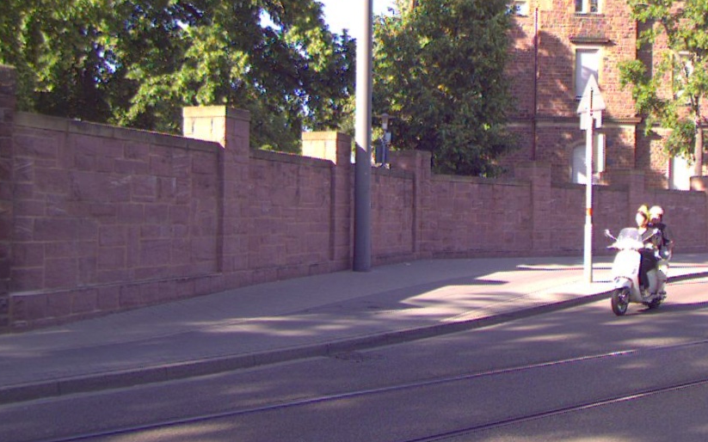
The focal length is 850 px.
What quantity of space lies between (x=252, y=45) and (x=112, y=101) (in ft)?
41.2

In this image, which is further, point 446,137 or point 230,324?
point 446,137

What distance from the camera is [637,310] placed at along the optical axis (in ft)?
40.6

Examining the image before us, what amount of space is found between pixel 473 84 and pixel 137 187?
16.4 meters

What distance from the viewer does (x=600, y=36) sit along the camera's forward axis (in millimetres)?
43110

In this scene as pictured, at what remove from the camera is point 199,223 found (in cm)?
1256

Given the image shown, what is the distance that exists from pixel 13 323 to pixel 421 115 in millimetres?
18032

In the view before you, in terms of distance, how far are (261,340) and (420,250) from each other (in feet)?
42.6

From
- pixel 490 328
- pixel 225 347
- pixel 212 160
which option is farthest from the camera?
pixel 212 160

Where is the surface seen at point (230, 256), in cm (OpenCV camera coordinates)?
(-192, 54, 1318)

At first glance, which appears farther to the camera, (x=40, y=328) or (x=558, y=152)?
(x=558, y=152)

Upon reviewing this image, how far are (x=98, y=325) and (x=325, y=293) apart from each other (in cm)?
398

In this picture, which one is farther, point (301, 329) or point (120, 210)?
point (120, 210)

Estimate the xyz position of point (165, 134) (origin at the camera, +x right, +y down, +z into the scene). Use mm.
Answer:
(-2600, -1150, 11748)

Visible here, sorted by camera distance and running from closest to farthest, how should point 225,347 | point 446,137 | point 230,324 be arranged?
point 225,347, point 230,324, point 446,137

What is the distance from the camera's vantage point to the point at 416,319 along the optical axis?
34.6 feet

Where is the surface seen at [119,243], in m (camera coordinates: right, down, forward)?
(-2.98, 0.27, 10.85)

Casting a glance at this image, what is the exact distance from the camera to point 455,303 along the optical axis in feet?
39.9

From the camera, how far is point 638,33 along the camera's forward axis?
40.0 meters

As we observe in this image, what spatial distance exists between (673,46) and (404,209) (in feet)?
95.0

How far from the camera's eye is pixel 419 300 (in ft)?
39.2

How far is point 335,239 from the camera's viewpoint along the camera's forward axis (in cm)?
1683

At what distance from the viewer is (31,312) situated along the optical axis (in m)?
9.46
